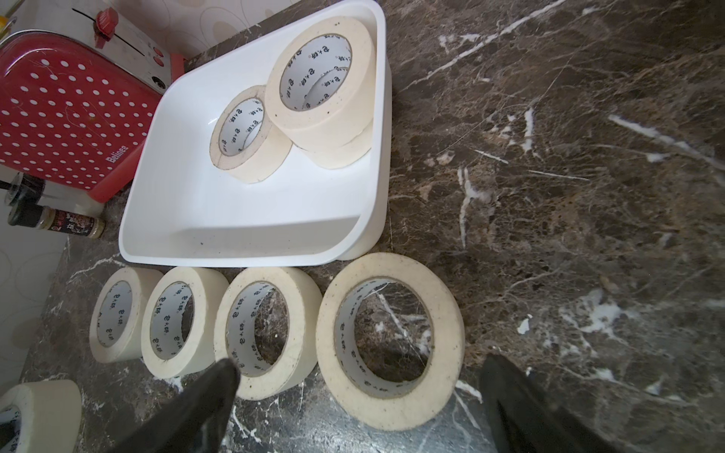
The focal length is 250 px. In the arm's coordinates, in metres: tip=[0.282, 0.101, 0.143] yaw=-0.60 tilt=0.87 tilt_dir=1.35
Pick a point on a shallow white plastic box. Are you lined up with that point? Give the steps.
Shallow white plastic box: at (308, 218)
Where the gripper would land if it went straight down: (427, 341)
Gap right in the image ~ -0.125 m
Gap up in the image ~ 0.118 m
Image right, in the arm's axes = (cos(yaw), sin(yaw)) = (cos(-0.60), sin(-0.60)) = (0.825, -0.565)
Image up, in the arm's axes = (-sin(yaw), cos(yaw)) = (0.565, 0.825)
Move = gap right * image right + gap up * image up = -0.125 * (0.825, -0.565) + 0.118 * (0.565, 0.825) = (-0.036, 0.168) m
New position = tip + move = (0.282, 0.101) + (-0.036, 0.168) = (0.246, 0.269) m
Distance to move = sqrt((-0.036)**2 + 0.168**2) = 0.172 m
Lined up (within 0.02 m)? 0.172 >= 0.02, so no
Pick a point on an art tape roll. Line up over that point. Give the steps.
Art tape roll: at (391, 406)
Where the gripper would land if it went straight down: (427, 341)
Gap right in the image ~ -0.021 m
Gap up in the image ~ -0.038 m
Image right, in the arm's axes = (cos(yaw), sin(yaw)) = (cos(-0.60), sin(-0.60)) = (0.825, -0.565)
Image up, in the arm's axes = (-sin(yaw), cos(yaw)) = (0.565, 0.825)
Move = gap right * image right + gap up * image up = -0.021 * (0.825, -0.565) + (-0.038) * (0.565, 0.825) = (-0.039, -0.019) m
New position = tip + move = (0.282, 0.101) + (-0.039, -0.019) = (0.243, 0.082) m
Distance to move = sqrt((-0.039)**2 + (-0.019)**2) = 0.043 m
Lined up already (within 0.02 m)? 0.043 >= 0.02, so no
